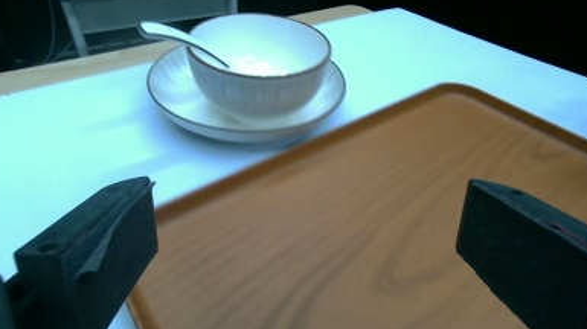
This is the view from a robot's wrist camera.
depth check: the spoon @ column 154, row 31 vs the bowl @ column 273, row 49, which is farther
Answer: the bowl
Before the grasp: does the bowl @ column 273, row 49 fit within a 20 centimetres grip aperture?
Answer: yes
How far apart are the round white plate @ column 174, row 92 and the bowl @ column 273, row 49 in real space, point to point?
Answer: 10.2 centimetres
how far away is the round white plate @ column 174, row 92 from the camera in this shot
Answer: 31.5 centimetres
